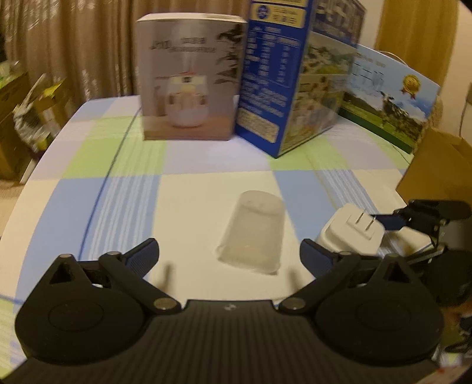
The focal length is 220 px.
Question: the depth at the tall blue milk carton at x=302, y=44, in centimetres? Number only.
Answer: 20.5

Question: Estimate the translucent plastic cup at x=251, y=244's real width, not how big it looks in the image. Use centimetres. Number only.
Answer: 5.7

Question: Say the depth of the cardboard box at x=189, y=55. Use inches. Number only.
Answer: 9.3

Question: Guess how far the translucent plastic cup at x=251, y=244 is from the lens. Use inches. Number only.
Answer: 8.2

